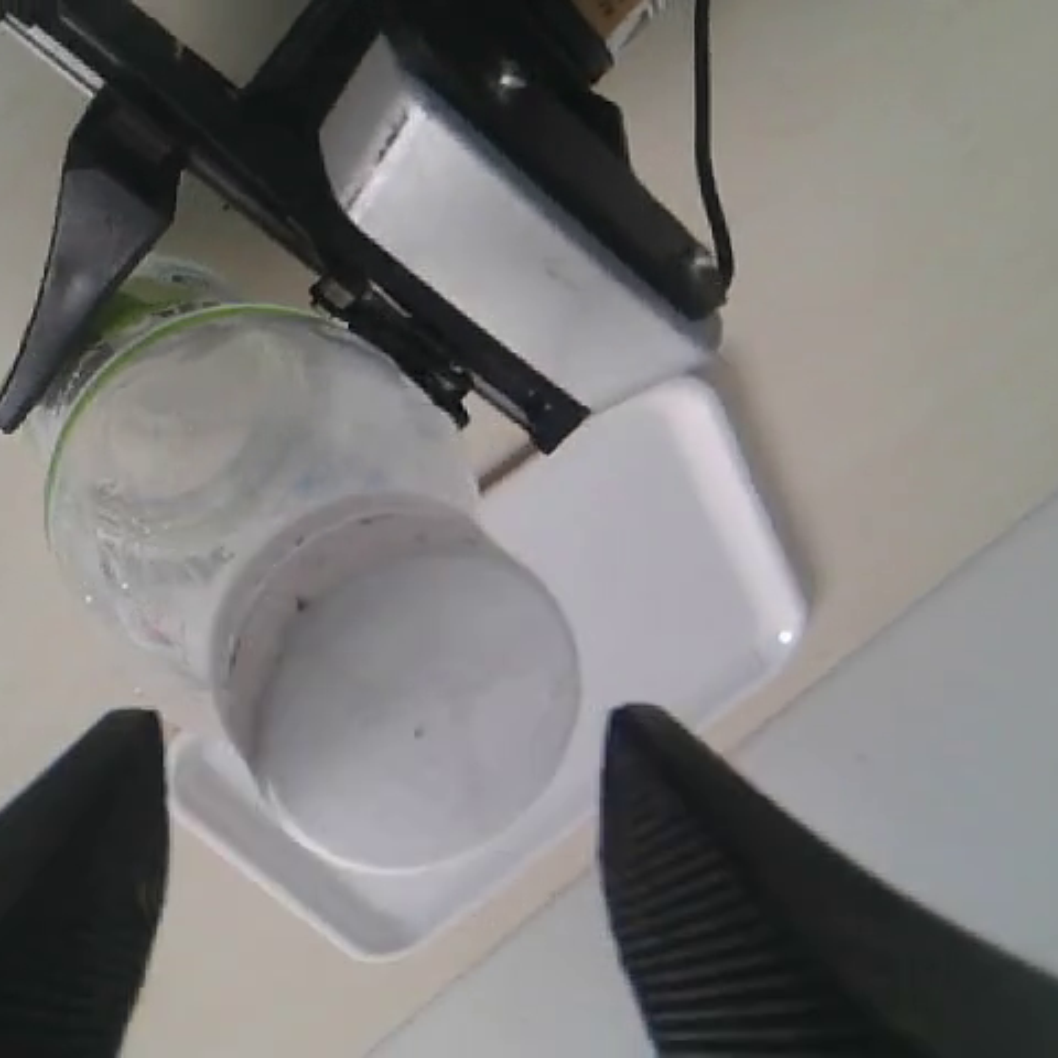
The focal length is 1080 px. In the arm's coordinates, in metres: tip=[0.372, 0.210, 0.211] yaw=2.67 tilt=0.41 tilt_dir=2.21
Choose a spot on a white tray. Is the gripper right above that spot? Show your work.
White tray: at (640, 523)
Where the gripper would land: (318, 660)
Offset right in the picture ≈ 0.213 m
Offset up in the picture ≈ -0.146 m (as if seen from straight overhead; perspective puts the point's pixel above the landing spot)
Picture right, in the arm's axes = (cos(yaw), sin(yaw)) = (cos(2.67), sin(2.67)) = (-0.891, 0.454)
Picture up, in the arm's axes = (-sin(yaw), cos(yaw)) = (-0.454, -0.891)
Move = offset right · picture right + offset up · picture up = 0.213 · (-0.891, 0.454) + (-0.146) · (-0.454, -0.891) = (-0.123, 0.227) m
New position = tip + move = (0.372, 0.210) + (-0.123, 0.227) = (0.249, 0.437) m
Distance to move = √((-0.123)² + 0.227²) = 0.258 m
Lined up (within 0.02 m)? 0.258 ≥ 0.02, so no
